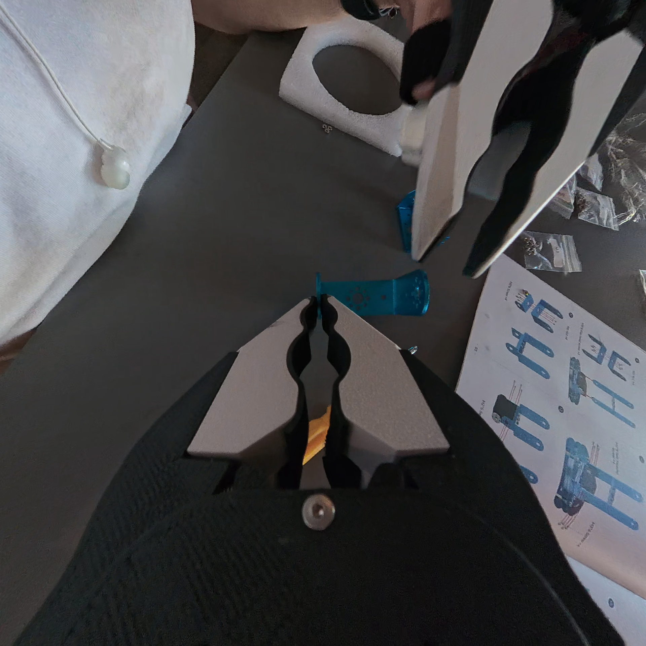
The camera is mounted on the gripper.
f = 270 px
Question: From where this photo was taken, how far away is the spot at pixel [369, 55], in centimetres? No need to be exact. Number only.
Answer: 26

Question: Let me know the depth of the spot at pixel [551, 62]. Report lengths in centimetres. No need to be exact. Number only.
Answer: 12

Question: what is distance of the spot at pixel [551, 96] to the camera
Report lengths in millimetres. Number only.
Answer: 114

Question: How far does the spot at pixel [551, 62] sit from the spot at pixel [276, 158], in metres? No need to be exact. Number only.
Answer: 0.17

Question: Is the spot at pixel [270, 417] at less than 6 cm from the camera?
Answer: no

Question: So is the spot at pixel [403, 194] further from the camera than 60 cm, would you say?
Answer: no

